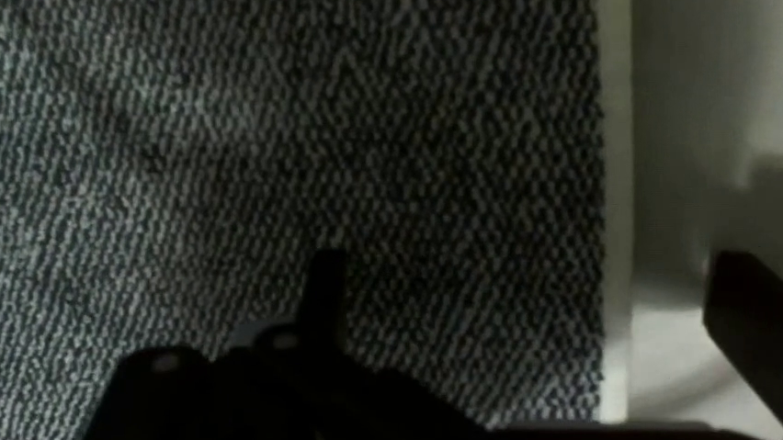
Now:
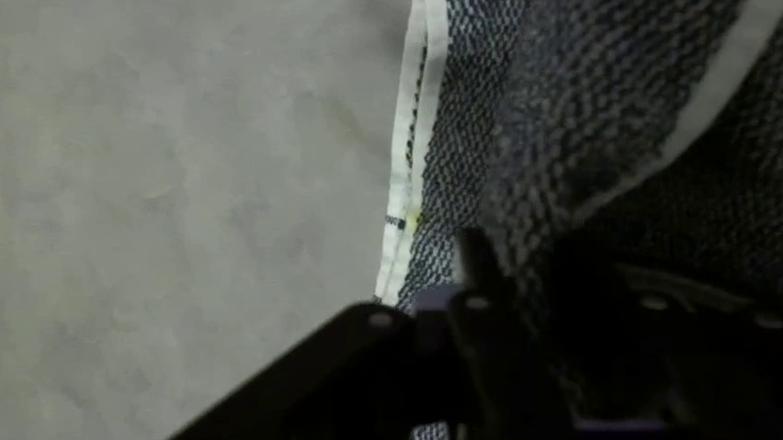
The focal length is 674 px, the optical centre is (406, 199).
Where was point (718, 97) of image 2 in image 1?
moved
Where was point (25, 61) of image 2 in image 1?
out of view
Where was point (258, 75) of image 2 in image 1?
out of view
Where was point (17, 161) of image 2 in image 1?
out of view
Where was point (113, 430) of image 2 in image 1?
out of view
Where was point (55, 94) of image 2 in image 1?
out of view
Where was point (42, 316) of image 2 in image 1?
out of view
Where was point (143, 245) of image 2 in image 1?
out of view
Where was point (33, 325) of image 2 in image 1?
out of view
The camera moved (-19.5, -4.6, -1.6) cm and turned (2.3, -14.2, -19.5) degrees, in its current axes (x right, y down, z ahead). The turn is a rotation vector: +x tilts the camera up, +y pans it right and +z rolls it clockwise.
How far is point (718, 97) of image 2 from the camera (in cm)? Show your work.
Same point in image 1: it moved, so can't triangulate
Depth by eye ≈ 14.7 cm
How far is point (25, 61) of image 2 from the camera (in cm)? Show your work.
Same point in image 1: out of view, so can't triangulate
Depth by eye ≈ 41.7 cm
